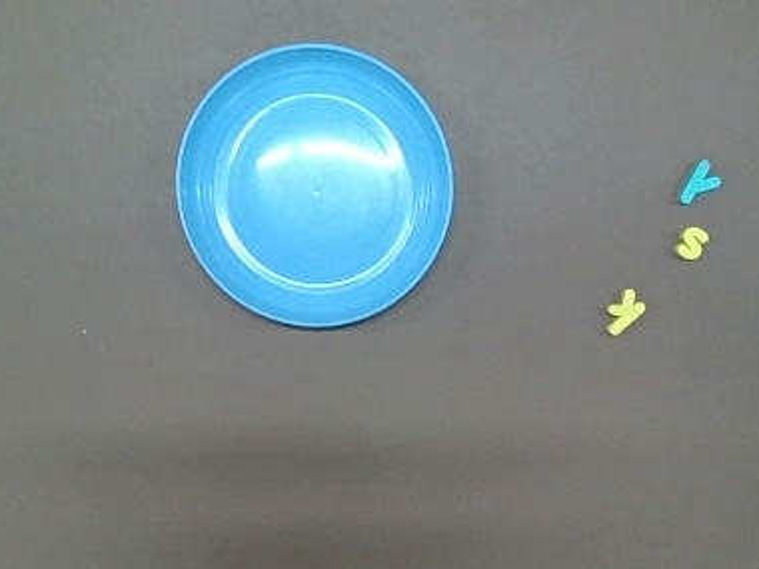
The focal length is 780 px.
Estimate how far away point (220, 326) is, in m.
0.59
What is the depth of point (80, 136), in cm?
56.4
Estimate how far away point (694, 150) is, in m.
0.59
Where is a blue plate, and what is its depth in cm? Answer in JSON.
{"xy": [314, 154], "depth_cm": 56.8}
